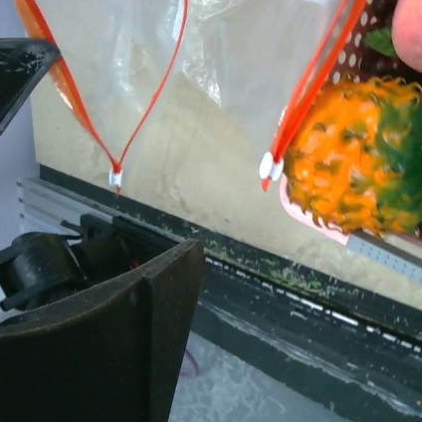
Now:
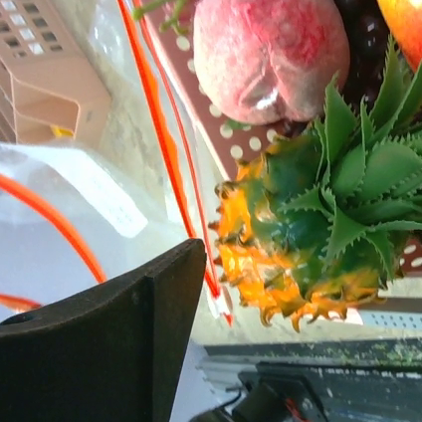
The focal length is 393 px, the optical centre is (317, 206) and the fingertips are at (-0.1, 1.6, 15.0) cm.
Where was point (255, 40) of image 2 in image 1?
out of view
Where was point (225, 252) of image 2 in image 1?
[331, 140]
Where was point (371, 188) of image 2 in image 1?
out of view
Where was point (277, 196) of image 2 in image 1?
[412, 133]
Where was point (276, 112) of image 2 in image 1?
out of view
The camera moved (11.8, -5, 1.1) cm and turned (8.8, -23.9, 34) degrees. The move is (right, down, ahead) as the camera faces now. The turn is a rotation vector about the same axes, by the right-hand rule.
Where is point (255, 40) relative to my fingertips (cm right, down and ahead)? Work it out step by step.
Same point in image 1: out of view, so can't triangulate
Depth ≈ 14.3 cm
Right of the camera = (x - centre x) * depth / focal length = (255 - 317) * 14.3 / 393 = -2.3 cm
Down from the camera = (y - centre y) * depth / focal length = (40 - 206) * 14.3 / 393 = -6.0 cm
Offset = (right, down, depth) - fingertips = (-2.3, -6.0, 14.3) - (-0.1, 1.6, 15.0) = (-2.2, -7.6, -0.7) cm
Is that point where the fingertips would close? no
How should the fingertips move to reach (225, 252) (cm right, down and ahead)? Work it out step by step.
Same point in image 1: (331, 140)
Lens distortion: small
With the camera's turn undone = (331, 140) rotated by (-8.8, 23.9, -34) degrees = (470, 149)
Disparity in x = 470 - 225 = 245 px
Pixels from centre = 470 - 317 = 153 px
Depth = (focal length * move right - pixels from centre * move ahead) / disparity = (393 * 11.8 - 153 * 1.1) / 245 = (4637.4 - 168.3) / 245 = 4469.1 / 245 = 18.2 cm
Right of the camera = (x - centre x) * depth / focal length = (225 - 317) * 18.2 / 393 = -4.3 cm
Down from the camera = (y - centre y) * depth / focal length = (252 - 206) * 18.2 / 393 = 2.1 cm
Offset = (right, down, depth) - fingertips = (-4.3, 2.1, 18.2) - (-0.1, 1.6, 15.0) = (-4.2, 0.5, 3.2) cm
Is that point where the fingertips would close? no
